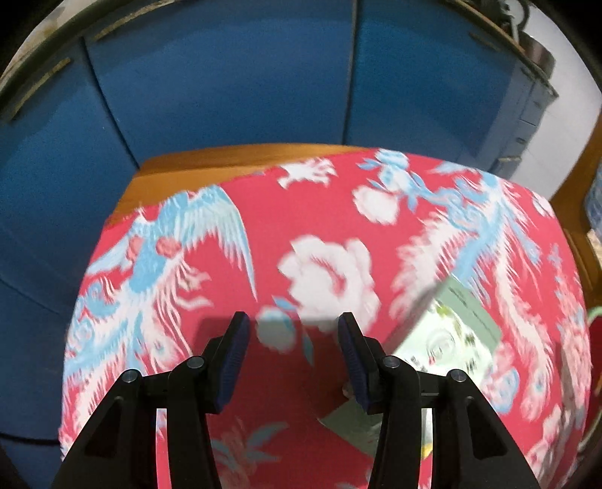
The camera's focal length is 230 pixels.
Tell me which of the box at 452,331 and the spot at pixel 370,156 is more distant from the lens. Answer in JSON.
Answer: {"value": "spot at pixel 370,156"}
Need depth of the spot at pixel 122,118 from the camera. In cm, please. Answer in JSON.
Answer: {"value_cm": 21.8}
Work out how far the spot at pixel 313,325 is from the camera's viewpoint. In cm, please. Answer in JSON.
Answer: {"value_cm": 13.0}
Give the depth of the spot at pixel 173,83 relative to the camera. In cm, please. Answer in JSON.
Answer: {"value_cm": 21.7}
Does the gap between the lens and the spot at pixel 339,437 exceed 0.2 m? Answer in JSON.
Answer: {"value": false}
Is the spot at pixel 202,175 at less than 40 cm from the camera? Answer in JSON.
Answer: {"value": true}
